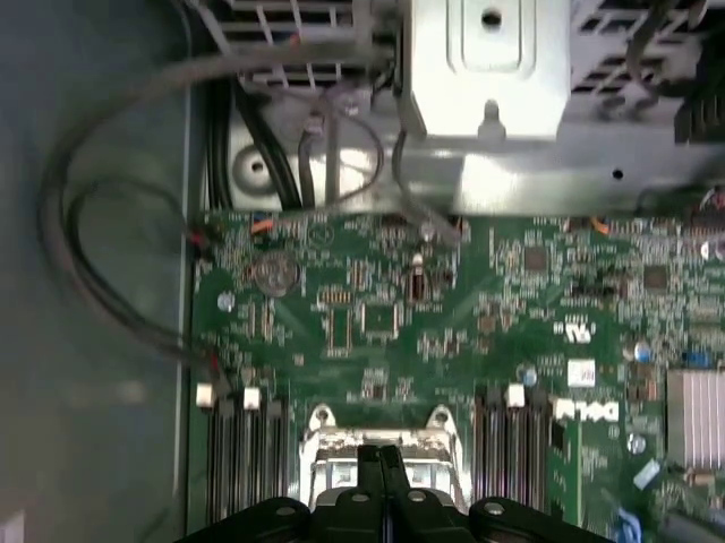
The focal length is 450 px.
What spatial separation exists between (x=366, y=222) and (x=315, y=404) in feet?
0.296

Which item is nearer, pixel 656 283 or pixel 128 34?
pixel 128 34

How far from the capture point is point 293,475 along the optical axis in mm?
209

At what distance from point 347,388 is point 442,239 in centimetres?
8.4

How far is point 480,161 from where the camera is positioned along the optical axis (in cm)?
23.1

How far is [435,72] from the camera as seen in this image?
13.4cm

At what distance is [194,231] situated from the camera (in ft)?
0.622

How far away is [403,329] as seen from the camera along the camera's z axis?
214mm

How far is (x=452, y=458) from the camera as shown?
20.2cm

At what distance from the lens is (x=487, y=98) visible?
13.4 cm

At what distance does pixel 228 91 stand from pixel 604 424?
0.822 ft

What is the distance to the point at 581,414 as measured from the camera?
21.3 centimetres

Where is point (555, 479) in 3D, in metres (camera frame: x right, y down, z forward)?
(0.085, 0.090, 0.196)

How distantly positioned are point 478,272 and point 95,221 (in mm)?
159

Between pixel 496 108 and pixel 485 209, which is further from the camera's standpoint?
pixel 485 209

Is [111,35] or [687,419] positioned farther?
[687,419]

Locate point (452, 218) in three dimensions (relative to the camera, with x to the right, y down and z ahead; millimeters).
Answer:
(43, -28, 214)

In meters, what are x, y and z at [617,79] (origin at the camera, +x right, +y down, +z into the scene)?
(0.120, -0.093, 0.208)

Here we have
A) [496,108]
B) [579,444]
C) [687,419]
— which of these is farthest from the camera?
[687,419]

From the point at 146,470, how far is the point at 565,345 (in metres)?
0.192

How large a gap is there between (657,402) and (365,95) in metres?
0.208

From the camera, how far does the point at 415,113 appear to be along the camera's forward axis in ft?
0.449

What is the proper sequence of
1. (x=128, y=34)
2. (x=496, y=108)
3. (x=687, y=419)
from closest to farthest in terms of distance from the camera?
1. (x=496, y=108)
2. (x=128, y=34)
3. (x=687, y=419)
